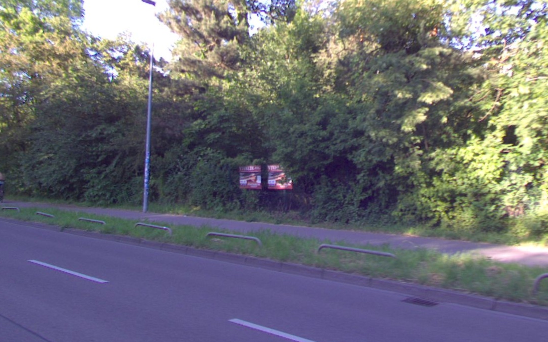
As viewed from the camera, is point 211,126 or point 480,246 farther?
point 211,126

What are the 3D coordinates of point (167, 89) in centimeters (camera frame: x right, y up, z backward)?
(-445, 332, -2129)

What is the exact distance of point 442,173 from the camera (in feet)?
43.4

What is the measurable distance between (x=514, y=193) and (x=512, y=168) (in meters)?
1.56

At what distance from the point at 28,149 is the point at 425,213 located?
2725 cm

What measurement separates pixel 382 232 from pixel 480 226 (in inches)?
98.9

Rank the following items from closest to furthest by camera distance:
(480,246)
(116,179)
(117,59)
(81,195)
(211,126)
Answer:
(480,246)
(211,126)
(116,179)
(81,195)
(117,59)

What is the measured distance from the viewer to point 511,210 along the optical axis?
476 inches

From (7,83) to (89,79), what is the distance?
1140 centimetres

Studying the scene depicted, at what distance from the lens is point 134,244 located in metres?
13.0

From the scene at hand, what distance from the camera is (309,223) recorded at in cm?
1614

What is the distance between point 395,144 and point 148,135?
466 inches

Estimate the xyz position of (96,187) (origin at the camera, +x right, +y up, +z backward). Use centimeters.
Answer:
(-822, -72, -2387)

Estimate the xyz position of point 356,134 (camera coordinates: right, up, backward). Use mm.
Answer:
(2461, 1067, -14751)

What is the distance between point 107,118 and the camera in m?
25.1

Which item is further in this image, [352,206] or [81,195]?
[81,195]

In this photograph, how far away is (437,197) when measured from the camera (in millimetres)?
12780

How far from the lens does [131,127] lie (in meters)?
26.3

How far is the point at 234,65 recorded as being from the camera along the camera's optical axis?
2211 centimetres

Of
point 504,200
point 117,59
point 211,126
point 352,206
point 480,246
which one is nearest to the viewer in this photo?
point 480,246

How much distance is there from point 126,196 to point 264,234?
43.1 feet

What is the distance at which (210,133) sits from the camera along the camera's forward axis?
77.1ft

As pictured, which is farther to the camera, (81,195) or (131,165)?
(81,195)
